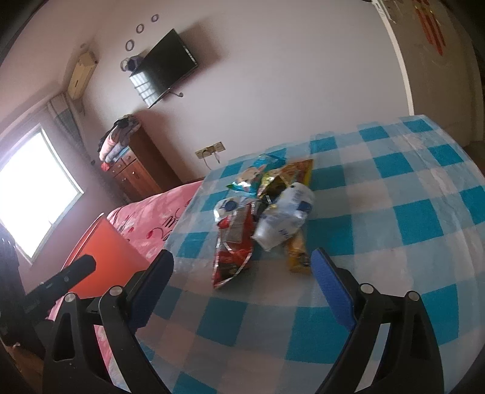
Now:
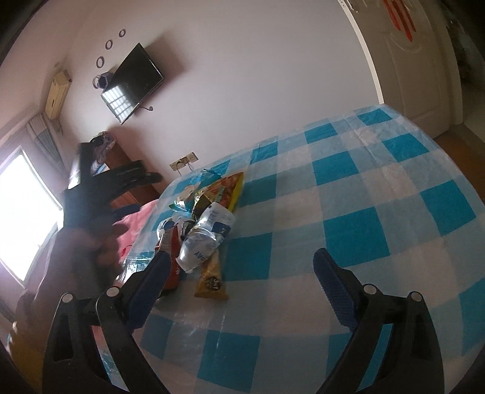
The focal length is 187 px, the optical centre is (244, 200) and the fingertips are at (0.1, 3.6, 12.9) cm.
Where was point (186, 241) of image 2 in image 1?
[266, 219]
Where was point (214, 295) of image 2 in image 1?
[305, 271]
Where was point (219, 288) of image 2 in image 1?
[308, 264]
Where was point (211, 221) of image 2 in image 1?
[296, 200]
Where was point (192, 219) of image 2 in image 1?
[262, 200]
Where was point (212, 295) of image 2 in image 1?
[303, 270]
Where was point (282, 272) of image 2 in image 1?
[367, 248]
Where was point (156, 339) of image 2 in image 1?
[225, 325]
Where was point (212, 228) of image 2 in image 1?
[298, 207]
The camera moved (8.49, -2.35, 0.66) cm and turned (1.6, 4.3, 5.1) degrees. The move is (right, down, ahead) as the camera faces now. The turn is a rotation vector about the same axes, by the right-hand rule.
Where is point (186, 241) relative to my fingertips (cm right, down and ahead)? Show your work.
In image 1: (266, 219)
Lens distortion: small
With the camera's turn undone = (266, 219) rotated by (-1.6, -4.3, -5.1) degrees = (254, 223)
Parallax in x = 254 − 186 = 68 px
Pixels from centre = 254 − 244 = 10 px
Depth = (focal length × move right − pixels from centre × move ahead) ÷ parallax = (187 × 8.49 − 10 × 0.66) ÷ 68 = (1587.63 − 6.6) ÷ 68 = 1581.03 ÷ 68 = 23.3 cm
Right of the camera ≈ -7.5 cm
Down from the camera ≈ 5.3 cm
From the fingertips = (right, down, depth) − fingertips = (-7.5, 5.3, 23.3) − (0.1, 3.6, 12.9) = (-7.6, 1.7, 10.4) cm
Between the fingers? no
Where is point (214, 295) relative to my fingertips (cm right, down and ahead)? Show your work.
In image 1: (305, 271)
Lens distortion: too large to triangulate
Depth by eye ≈ 16.8 cm
Right of the camera ≈ -3.0 cm
Down from the camera ≈ 9.5 cm
From the fingertips = (right, down, depth) − fingertips = (-3.0, 9.5, 16.8) − (0.1, 3.6, 12.9) = (-3.1, 5.9, 3.9) cm
Between the fingers? no
